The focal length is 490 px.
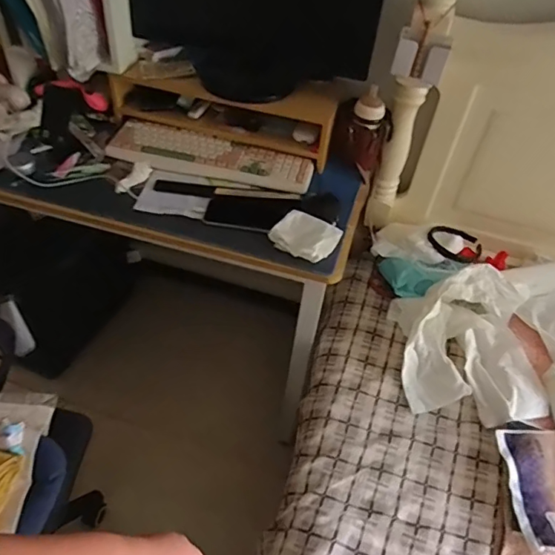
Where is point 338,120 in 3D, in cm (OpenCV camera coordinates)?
(13.7, -35.0, 110.2)

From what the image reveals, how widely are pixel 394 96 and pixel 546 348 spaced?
0.62 meters

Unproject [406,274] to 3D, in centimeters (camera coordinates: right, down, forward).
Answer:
(28.0, -0.7, 107.3)

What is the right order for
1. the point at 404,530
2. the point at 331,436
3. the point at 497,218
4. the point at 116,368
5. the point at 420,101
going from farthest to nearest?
the point at 116,368 → the point at 497,218 → the point at 420,101 → the point at 331,436 → the point at 404,530

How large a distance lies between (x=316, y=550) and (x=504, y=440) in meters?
0.39

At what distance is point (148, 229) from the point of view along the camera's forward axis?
91.7 cm

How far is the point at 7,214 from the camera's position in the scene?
124.0cm

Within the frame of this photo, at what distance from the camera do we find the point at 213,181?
1028 millimetres

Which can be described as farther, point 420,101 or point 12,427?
point 420,101

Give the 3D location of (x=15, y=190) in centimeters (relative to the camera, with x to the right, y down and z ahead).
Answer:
(-51.3, -17.0, 96.6)

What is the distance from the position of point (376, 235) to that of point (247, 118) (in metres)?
0.42

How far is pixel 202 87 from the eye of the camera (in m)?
1.09

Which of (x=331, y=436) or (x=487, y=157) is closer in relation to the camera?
(x=331, y=436)

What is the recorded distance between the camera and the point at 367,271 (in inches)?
46.00

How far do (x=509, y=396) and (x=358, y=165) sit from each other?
0.55 m

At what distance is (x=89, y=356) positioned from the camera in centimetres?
152.3

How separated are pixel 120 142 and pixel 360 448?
78.1 cm

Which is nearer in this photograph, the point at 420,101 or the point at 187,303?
the point at 420,101

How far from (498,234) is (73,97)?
1019 millimetres

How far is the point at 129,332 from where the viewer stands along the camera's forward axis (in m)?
1.55

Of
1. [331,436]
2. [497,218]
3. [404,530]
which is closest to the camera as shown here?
[404,530]

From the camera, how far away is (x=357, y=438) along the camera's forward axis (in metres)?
0.90

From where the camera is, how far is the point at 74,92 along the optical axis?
1074mm
